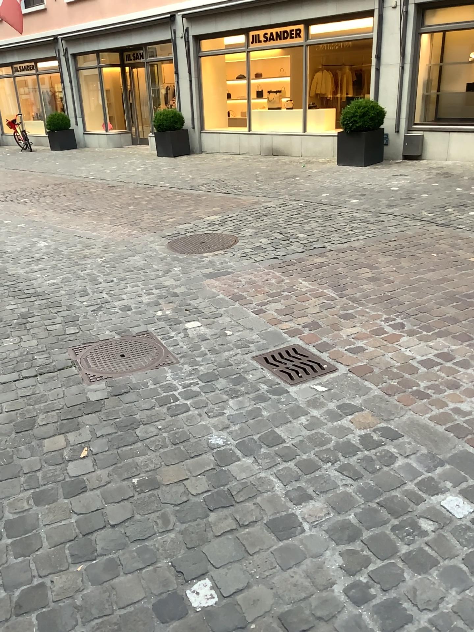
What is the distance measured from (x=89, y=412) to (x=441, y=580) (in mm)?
1596

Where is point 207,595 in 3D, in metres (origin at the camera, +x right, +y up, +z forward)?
(-0.08, -0.81, 1.49)

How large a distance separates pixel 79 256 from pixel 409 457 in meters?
3.79

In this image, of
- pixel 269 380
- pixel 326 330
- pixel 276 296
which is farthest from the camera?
pixel 276 296

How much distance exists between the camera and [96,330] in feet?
10.9

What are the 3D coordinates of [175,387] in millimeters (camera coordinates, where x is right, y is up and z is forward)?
(-305, -394, 2633)

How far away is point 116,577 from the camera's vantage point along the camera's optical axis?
1554 millimetres

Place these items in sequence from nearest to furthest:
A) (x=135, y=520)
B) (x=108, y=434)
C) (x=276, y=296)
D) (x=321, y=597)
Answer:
(x=321, y=597) < (x=135, y=520) < (x=108, y=434) < (x=276, y=296)

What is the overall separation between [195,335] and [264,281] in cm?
106

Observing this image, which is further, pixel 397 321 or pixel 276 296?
pixel 276 296

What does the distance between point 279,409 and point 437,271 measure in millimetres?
2243

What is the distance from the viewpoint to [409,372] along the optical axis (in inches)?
104

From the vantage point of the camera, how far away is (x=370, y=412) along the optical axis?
2328 millimetres

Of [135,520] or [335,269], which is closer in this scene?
[135,520]

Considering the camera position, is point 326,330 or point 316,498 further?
point 326,330

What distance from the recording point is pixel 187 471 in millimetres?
2012

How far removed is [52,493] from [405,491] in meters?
1.26

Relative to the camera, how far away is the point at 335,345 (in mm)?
3000

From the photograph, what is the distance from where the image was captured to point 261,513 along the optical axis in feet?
5.86

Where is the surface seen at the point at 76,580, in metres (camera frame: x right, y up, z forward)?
(-0.47, -0.80, 1.55)

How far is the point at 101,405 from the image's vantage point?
248 cm

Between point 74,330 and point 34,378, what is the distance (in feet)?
2.07

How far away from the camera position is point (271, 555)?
162 centimetres
